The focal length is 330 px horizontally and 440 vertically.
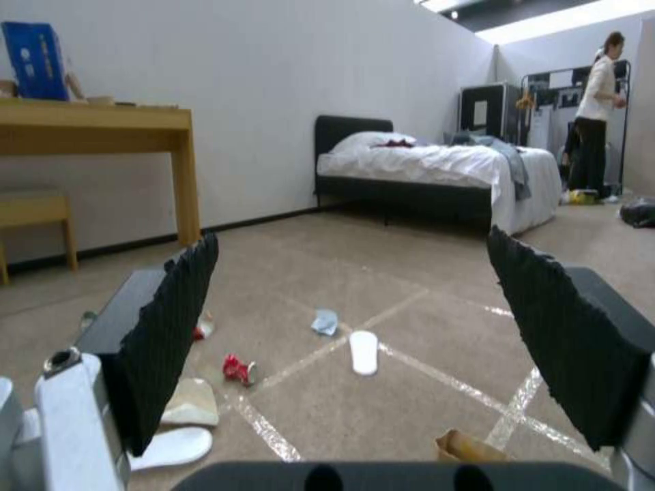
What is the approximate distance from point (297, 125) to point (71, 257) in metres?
2.228

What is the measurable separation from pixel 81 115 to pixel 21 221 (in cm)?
58.2

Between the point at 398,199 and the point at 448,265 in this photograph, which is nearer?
the point at 448,265

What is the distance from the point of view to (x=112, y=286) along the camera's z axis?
6.262 feet

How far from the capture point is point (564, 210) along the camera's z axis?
147.53 inches

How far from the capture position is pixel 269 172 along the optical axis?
11.200 feet

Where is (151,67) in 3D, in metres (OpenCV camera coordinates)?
(-1.392, -1.048, 2.581)

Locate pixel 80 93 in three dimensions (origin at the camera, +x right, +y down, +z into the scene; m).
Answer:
(-1.561, -0.714, 2.060)

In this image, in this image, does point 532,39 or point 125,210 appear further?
point 532,39

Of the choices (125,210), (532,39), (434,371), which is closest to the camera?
(434,371)

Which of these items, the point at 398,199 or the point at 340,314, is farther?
the point at 398,199

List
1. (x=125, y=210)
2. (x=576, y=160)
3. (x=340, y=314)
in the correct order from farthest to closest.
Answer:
(x=576, y=160), (x=125, y=210), (x=340, y=314)

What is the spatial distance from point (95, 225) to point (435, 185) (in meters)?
2.669

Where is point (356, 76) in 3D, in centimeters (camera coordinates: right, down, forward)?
(33.2, -160.6, 418.8)

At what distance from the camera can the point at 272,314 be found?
157.0 centimetres

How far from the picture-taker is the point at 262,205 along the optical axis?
338.6cm

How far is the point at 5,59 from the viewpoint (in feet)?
6.185

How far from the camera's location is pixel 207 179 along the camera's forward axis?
296.4 cm

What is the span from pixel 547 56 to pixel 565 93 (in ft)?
3.533

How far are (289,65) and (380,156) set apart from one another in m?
1.215

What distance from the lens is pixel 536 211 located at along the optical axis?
116.01 inches

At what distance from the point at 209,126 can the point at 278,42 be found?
3.341 ft

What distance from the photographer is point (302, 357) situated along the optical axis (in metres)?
1.238
